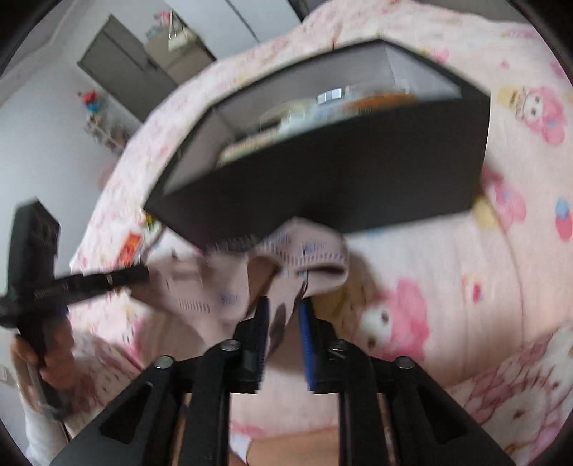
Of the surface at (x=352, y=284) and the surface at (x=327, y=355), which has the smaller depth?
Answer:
the surface at (x=327, y=355)
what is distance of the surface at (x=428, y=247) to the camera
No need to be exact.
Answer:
15 centimeters
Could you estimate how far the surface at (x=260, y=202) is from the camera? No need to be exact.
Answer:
15 centimeters
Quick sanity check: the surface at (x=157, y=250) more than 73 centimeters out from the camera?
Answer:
no
